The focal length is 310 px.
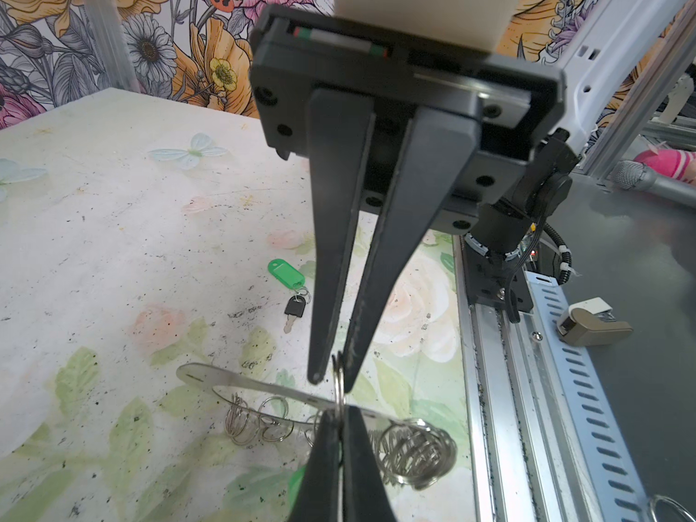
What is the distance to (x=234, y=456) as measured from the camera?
8.85 inches

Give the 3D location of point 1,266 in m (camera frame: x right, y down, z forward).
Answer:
(-0.351, 0.005, 0.310)

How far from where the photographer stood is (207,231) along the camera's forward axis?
0.380 m

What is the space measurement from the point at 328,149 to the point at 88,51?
852 mm

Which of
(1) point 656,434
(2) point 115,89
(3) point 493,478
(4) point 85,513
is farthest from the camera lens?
(2) point 115,89

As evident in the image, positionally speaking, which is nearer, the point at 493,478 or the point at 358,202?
the point at 358,202

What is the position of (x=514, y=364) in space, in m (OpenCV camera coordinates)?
(0.162, 0.094, 0.308)

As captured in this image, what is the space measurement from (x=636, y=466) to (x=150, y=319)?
42.8cm

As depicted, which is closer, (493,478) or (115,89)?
(493,478)

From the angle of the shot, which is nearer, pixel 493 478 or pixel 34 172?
pixel 493 478

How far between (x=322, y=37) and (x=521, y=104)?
0.211 feet

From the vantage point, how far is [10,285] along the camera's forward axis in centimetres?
29.6

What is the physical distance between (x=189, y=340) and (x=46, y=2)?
2.264 ft

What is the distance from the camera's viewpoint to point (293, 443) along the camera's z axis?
235mm

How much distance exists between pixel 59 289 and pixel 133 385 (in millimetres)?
138

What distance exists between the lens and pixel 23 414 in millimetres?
226

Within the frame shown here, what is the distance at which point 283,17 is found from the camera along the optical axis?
95 millimetres

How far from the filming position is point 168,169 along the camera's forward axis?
18.22 inches

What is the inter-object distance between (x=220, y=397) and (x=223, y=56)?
2.163 feet

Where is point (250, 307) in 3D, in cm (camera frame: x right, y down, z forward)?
(-9.8, 4.3, 31.3)

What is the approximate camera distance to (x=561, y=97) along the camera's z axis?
0.305 feet

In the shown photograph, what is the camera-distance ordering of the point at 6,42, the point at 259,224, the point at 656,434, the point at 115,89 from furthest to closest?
1. the point at 115,89
2. the point at 6,42
3. the point at 259,224
4. the point at 656,434

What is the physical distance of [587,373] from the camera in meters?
0.309
